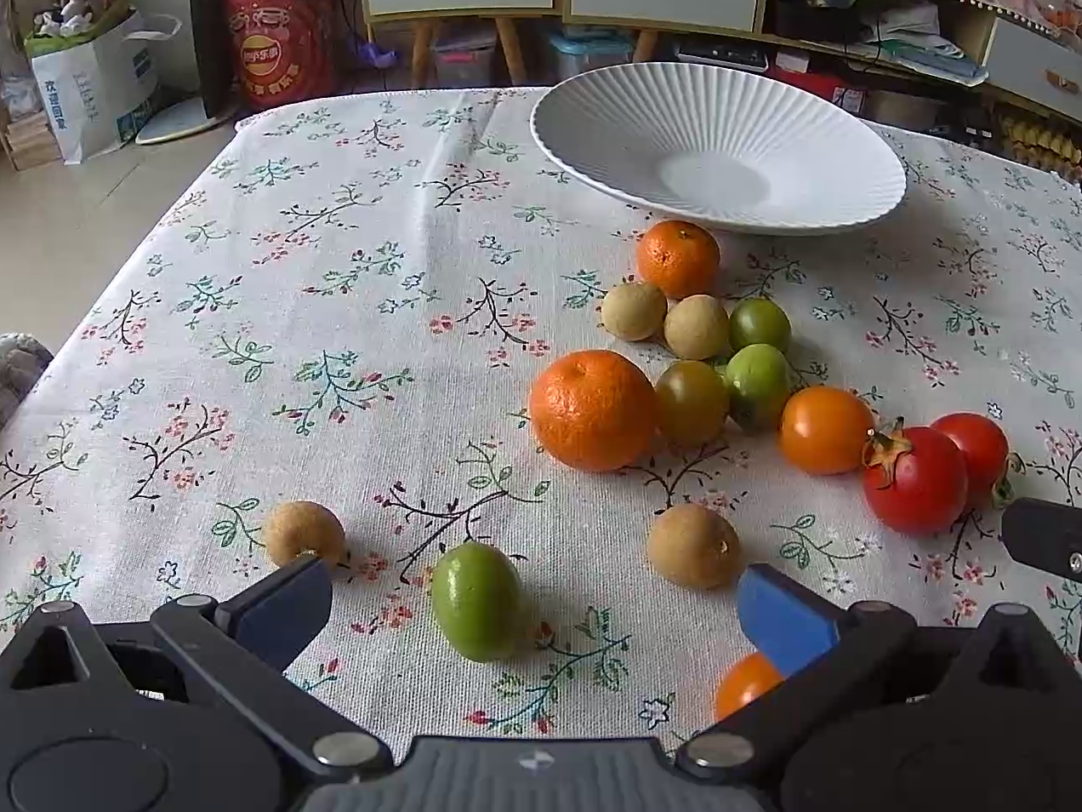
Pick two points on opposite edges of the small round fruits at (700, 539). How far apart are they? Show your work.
True size ≈ 2.5 cm
Edges: (678, 586), (715, 511)
Size in the image = sqrt((715 - 678)^2 + (586 - 511)^2) = 84 px
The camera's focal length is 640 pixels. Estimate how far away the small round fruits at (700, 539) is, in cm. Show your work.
Depth = focal length * true size / size in the image = 640 * 2.5 / 84 = 19.0 cm
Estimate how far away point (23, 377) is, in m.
0.259
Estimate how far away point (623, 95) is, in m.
0.363
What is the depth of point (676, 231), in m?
0.268
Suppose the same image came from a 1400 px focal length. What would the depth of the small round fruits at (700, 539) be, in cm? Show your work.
Depth = focal length * true size / size in the image = 1400 * 2.5 / 84 = 41.7 cm
